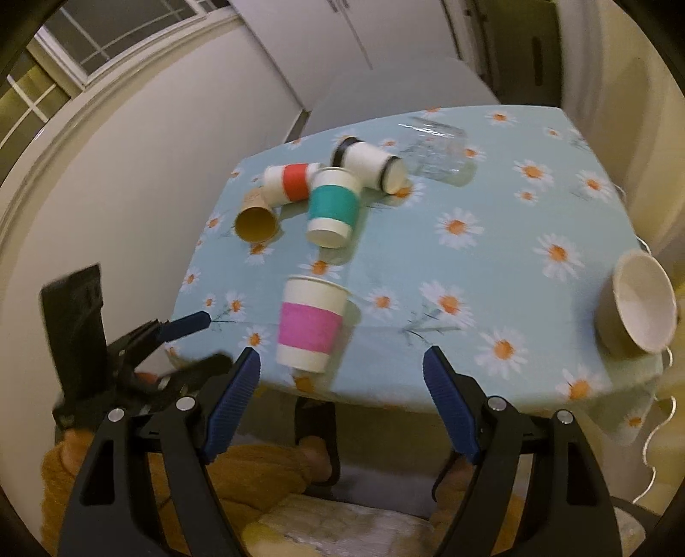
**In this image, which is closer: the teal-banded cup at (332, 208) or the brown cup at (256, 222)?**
The teal-banded cup.

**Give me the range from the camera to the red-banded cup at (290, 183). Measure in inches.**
About 14.9 in.

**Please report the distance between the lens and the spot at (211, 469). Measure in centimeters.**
About 32.5 cm.

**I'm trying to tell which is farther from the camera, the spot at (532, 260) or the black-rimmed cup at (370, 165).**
The black-rimmed cup at (370, 165).

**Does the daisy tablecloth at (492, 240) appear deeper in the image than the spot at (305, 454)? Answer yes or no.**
No.

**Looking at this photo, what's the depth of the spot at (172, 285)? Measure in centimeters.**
About 74.1 cm.

